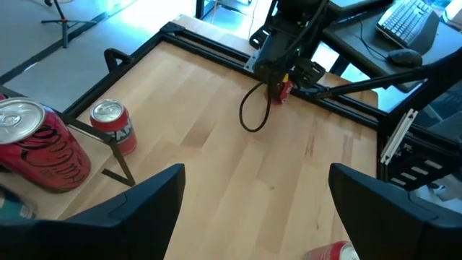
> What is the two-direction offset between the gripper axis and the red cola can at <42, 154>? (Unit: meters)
Move 0.202 meters to the left and 0.044 meters down.
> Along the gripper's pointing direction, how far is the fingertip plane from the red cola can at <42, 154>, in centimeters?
About 11.3 centimeters, forward only.
